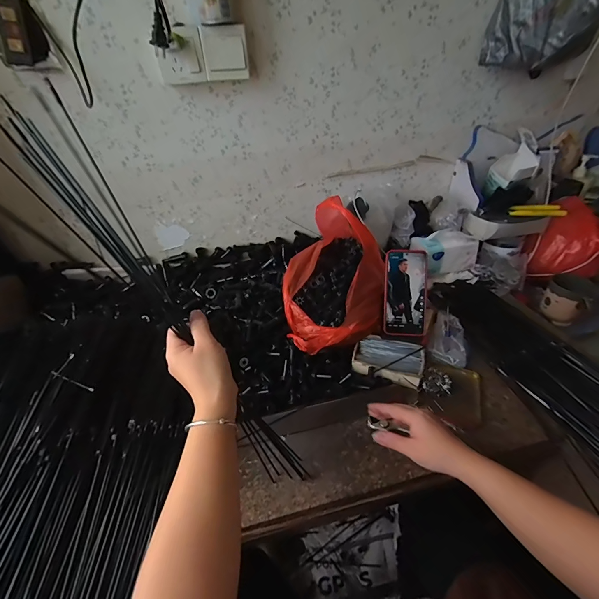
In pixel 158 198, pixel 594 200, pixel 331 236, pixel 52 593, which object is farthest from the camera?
pixel 594 200

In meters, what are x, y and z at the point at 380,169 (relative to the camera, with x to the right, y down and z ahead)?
(0.225, -0.361, 0.887)

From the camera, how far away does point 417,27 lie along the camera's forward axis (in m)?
0.72

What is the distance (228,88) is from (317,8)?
239mm

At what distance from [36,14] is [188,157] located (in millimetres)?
321

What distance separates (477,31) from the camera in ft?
2.47

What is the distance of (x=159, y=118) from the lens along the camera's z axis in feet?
2.28

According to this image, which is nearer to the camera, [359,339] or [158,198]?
[359,339]

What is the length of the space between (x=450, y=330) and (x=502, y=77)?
67.0 centimetres

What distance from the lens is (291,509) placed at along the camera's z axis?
44.6 centimetres

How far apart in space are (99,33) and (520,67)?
2.990 feet

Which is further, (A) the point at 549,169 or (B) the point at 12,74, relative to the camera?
(A) the point at 549,169

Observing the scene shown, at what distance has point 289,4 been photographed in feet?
2.10

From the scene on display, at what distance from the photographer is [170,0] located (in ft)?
1.96

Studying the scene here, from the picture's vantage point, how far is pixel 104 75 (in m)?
0.63

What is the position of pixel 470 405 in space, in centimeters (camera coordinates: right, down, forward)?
(29.7, 18.6, 55.6)

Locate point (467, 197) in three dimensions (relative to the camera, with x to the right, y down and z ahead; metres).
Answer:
(0.475, -0.288, 0.904)

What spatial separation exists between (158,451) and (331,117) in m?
0.79

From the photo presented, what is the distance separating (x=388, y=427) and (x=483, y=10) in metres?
0.93

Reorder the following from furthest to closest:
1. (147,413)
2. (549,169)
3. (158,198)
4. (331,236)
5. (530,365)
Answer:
(549,169) → (158,198) → (331,236) → (530,365) → (147,413)

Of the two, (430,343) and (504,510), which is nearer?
(504,510)

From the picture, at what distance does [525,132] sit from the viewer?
869 mm

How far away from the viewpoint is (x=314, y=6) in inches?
25.64
